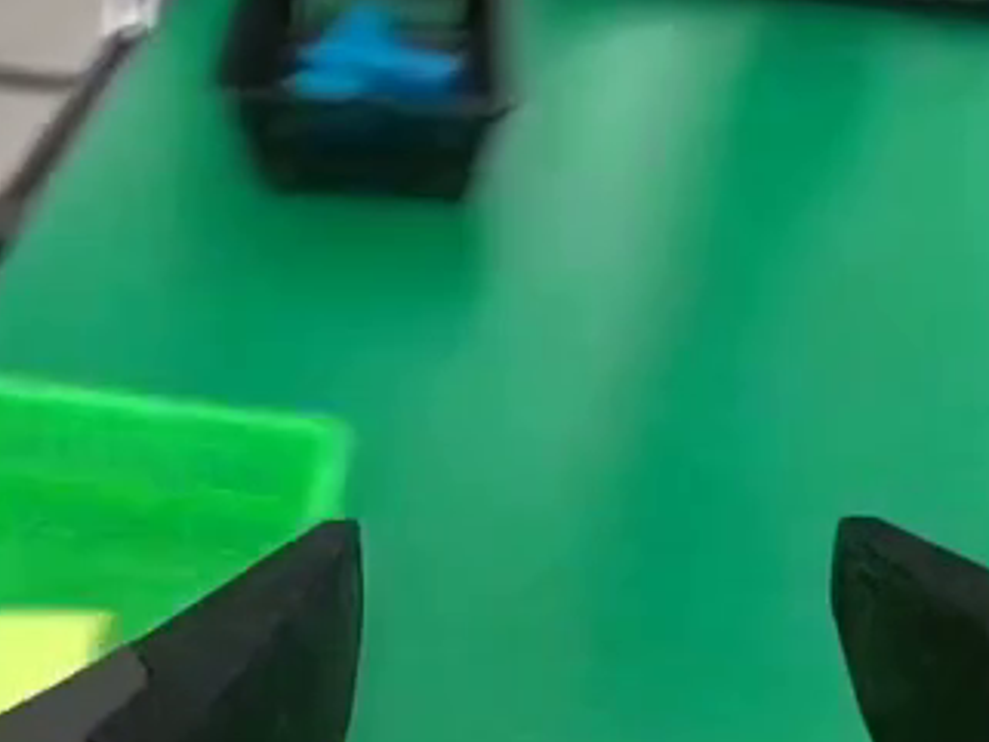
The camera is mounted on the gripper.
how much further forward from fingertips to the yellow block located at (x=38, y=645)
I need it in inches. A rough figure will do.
4 in
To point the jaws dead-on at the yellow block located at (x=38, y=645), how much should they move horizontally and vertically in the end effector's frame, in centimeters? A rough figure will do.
Left: 12 cm / down: 9 cm
